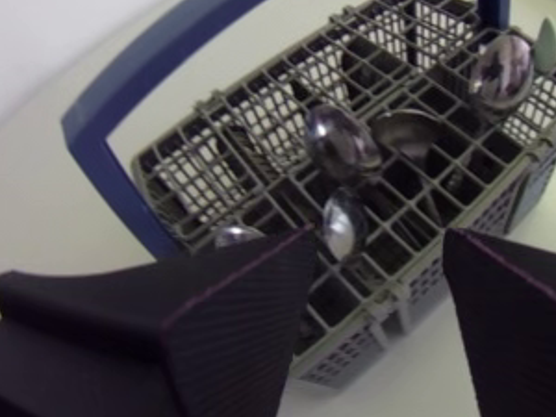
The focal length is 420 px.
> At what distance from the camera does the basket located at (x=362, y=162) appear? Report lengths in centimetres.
~16.6 cm
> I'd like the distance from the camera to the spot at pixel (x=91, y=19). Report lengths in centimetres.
~52.4 cm
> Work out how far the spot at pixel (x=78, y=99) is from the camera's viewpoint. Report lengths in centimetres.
~11.9 cm
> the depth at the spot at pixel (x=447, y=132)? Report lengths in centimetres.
~17.7 cm
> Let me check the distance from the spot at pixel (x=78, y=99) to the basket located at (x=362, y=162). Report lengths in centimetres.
~11.0 cm
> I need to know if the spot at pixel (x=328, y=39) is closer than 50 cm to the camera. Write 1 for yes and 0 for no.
1
